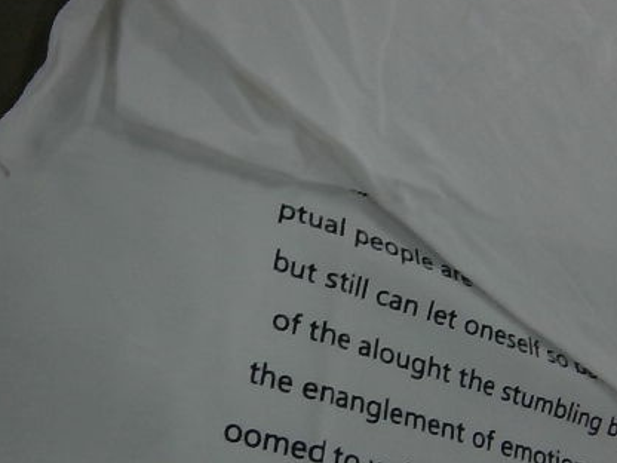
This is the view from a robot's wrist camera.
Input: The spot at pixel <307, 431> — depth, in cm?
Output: 26.0 cm
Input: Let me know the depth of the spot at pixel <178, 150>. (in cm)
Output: 26.9 cm
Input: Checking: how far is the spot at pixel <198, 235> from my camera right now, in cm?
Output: 26.4 cm
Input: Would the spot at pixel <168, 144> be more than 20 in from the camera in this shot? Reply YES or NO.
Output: NO
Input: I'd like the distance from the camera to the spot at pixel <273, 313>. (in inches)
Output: 10.5 in
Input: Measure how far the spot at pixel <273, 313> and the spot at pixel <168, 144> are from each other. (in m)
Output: 0.077 m
